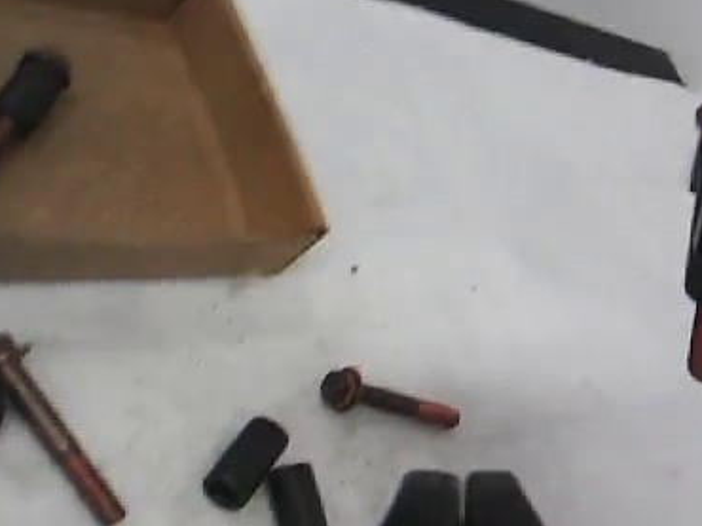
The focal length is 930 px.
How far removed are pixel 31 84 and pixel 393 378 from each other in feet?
0.64

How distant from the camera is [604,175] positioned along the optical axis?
66.2cm

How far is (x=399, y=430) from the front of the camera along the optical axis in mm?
418

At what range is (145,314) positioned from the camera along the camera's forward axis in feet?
1.24

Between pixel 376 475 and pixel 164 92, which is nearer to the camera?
pixel 376 475

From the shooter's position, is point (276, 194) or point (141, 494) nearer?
point (141, 494)

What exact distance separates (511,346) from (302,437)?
15.4 centimetres

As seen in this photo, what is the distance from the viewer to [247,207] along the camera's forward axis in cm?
43.7

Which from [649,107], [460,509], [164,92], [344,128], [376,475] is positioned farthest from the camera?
[649,107]

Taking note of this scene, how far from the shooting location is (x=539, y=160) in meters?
0.62

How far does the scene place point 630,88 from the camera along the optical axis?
0.77 metres

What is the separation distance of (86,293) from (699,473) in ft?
1.18

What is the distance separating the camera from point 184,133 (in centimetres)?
44.6

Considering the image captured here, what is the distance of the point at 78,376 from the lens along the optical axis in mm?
348

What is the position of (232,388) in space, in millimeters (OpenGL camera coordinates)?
(-47, -50, -382)

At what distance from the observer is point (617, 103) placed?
741 mm

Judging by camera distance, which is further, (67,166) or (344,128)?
(344,128)

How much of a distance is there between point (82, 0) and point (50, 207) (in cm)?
12.2

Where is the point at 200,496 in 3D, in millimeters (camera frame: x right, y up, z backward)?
(-54, -85, -348)

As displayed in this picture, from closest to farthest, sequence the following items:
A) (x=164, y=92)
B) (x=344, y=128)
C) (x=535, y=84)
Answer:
(x=164, y=92)
(x=344, y=128)
(x=535, y=84)

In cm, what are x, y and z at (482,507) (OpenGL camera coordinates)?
(1.4, -2.7, -10.1)

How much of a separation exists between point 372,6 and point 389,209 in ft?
0.56

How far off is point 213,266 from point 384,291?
0.10m
